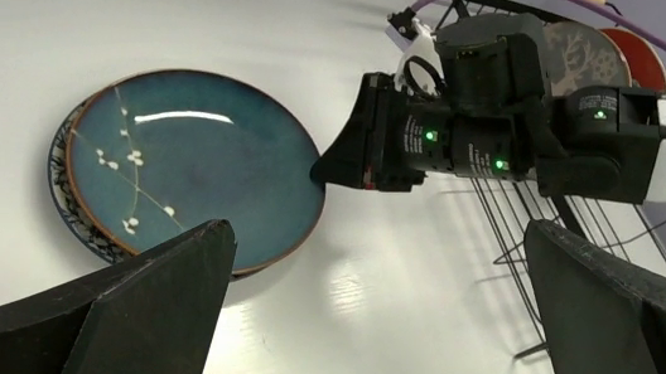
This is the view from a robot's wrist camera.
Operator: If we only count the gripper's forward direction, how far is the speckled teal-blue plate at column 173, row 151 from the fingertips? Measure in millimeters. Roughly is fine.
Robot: 208 mm
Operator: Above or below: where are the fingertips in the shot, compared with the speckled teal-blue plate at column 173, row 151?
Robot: below
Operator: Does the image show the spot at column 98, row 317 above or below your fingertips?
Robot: below
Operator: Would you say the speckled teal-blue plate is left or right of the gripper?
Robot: left
